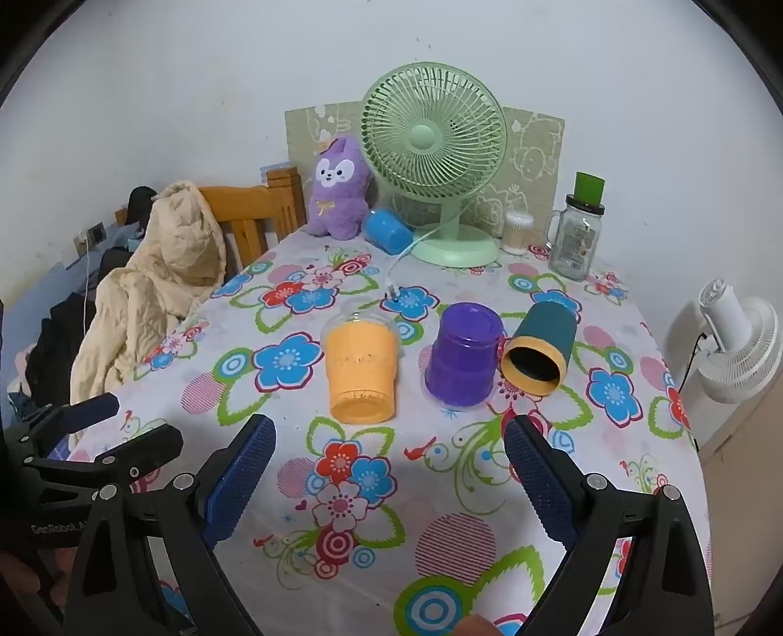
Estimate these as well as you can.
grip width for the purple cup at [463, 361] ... 5.7 centimetres
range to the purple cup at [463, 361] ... 23.8 centimetres
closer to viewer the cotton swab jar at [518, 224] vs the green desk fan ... the green desk fan
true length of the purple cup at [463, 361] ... 9.2 centimetres
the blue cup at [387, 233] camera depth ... 49.7 centimetres
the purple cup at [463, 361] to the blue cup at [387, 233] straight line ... 33.1 centimetres
